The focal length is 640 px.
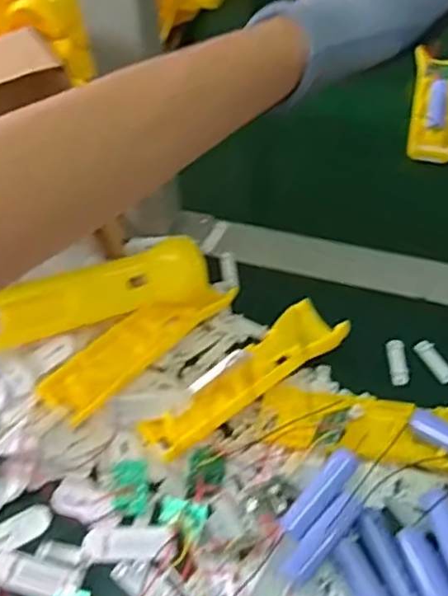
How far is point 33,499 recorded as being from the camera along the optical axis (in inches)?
16.96

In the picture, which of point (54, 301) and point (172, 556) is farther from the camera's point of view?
point (54, 301)

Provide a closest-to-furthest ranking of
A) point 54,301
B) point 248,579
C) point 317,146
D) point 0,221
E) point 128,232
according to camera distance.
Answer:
point 0,221
point 248,579
point 54,301
point 128,232
point 317,146

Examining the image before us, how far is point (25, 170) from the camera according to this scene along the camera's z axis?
272 millimetres

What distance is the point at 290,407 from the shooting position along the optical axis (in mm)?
446

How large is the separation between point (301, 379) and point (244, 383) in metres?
0.060

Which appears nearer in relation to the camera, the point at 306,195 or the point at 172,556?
the point at 172,556

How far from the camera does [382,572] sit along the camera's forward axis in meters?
0.392

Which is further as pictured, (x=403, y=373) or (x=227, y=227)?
(x=227, y=227)

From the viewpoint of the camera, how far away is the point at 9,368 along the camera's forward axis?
0.453 meters

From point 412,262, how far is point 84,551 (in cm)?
34.5

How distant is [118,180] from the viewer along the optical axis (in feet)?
0.996

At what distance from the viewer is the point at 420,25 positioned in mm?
337

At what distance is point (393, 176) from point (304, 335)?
2.183 feet

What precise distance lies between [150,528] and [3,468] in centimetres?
11.1

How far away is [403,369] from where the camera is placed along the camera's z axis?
0.482 m

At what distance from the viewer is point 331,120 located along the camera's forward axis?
1049 millimetres

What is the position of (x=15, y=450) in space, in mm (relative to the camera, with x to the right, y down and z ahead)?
(-145, 106, 438)

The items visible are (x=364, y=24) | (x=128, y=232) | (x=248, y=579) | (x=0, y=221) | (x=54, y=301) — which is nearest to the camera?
(x=0, y=221)

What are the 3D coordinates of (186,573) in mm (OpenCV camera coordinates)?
(-23, 173, 394)

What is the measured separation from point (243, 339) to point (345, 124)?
0.656m

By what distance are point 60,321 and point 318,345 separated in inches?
7.34

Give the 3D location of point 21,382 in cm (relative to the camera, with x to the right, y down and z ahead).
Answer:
(-14.5, 6.1, 45.2)
